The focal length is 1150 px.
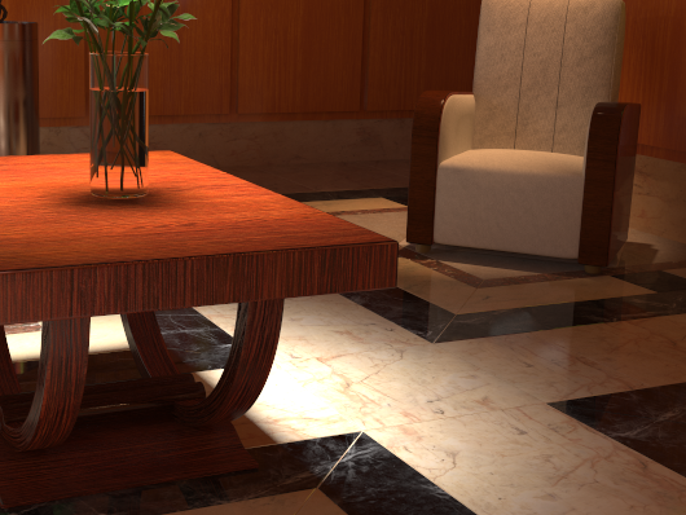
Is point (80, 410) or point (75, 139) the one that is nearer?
point (80, 410)

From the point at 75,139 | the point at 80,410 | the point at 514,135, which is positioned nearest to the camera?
the point at 80,410

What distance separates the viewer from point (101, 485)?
7.21ft

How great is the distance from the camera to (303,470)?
234cm

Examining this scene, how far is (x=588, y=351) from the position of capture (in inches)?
127

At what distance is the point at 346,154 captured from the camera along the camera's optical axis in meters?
6.59

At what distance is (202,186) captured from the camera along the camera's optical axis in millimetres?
2454

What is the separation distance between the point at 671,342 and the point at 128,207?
1.80 metres

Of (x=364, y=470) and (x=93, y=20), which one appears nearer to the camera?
(x=93, y=20)

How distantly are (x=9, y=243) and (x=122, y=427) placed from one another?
26.3 inches

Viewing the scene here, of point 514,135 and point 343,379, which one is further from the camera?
point 514,135

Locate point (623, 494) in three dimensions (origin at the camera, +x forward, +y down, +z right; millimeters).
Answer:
(2310, 466, 549)

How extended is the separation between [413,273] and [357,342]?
0.85 m

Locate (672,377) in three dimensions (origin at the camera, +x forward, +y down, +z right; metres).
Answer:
(3.04, 0.31, 0.85)

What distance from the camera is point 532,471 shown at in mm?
2399

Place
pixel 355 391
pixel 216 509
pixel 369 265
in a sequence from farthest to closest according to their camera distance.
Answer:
1. pixel 355 391
2. pixel 216 509
3. pixel 369 265

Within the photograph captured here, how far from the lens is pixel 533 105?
4442mm

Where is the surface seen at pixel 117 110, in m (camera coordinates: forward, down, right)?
(2.22, -0.29, -0.44)

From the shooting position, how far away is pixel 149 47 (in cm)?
586

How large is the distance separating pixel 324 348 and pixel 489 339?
1.61ft

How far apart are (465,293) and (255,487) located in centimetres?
167

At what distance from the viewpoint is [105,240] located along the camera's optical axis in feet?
6.26

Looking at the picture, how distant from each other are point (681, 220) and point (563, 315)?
136 centimetres
